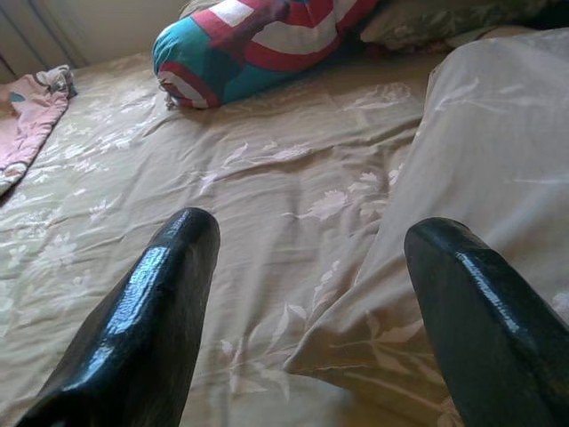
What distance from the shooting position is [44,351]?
0.43 m

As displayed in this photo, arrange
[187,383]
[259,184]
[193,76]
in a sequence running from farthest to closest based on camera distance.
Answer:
[193,76], [259,184], [187,383]

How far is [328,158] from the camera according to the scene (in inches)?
24.06

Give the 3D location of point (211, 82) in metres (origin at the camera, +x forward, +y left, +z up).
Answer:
(0.769, 0.168, 0.288)

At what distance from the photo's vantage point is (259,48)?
750 mm

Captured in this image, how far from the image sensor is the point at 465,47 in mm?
604

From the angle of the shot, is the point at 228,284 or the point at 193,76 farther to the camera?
the point at 193,76

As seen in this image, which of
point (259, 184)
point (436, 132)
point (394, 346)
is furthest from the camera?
point (259, 184)

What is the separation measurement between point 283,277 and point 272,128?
1.222 feet

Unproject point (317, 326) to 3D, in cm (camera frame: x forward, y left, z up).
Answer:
(30.9, -2.6, -9.9)

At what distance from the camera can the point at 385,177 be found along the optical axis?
1.818 ft

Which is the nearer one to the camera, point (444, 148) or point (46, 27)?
point (444, 148)

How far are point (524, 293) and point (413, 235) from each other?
0.129ft

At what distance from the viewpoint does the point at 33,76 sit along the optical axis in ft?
3.45

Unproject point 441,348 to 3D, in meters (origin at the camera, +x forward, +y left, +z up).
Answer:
(0.086, -0.038, -0.033)

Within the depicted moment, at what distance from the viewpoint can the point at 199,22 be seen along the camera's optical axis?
75.1 centimetres

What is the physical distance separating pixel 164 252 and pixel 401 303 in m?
0.25

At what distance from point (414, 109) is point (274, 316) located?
18.92 inches

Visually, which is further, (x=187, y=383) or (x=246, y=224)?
(x=246, y=224)

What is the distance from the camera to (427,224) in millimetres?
97

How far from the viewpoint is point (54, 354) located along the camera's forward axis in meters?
0.42

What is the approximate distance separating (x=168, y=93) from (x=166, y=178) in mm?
277

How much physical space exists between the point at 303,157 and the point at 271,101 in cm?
23.3
